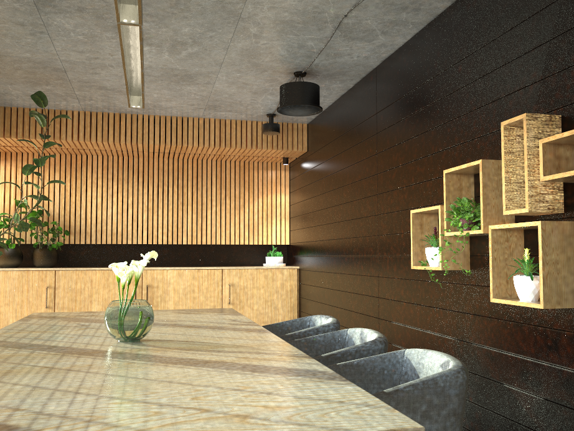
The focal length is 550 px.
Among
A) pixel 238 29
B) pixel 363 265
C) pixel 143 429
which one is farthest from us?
pixel 363 265

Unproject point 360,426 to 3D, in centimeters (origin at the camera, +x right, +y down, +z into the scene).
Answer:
(22, 63, 164)

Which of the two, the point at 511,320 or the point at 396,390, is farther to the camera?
the point at 511,320

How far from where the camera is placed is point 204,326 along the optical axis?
399 centimetres

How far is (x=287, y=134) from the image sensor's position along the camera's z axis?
28.1 feet

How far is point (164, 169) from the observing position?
915cm

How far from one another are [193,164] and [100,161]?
148 cm

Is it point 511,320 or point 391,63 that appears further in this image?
point 391,63

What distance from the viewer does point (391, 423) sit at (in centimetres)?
167

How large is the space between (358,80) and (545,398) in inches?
165

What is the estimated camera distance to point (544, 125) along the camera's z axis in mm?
3277

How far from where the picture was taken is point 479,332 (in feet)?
13.4

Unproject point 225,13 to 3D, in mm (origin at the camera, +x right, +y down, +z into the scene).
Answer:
(-521, -1713, 4710)

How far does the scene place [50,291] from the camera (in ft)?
26.3

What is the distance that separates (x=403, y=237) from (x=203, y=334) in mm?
2473

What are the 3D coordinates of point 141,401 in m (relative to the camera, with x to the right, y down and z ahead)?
(-0.51, 0.65, 1.93)

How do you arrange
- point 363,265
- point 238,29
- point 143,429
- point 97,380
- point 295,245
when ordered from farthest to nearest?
point 295,245
point 363,265
point 238,29
point 97,380
point 143,429

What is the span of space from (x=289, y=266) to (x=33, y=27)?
523cm

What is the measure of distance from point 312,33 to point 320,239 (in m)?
3.41

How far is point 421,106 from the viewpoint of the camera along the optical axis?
500 centimetres

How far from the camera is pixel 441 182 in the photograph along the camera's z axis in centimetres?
464

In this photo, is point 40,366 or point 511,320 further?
point 511,320

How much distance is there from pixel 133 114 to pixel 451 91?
4.98 meters
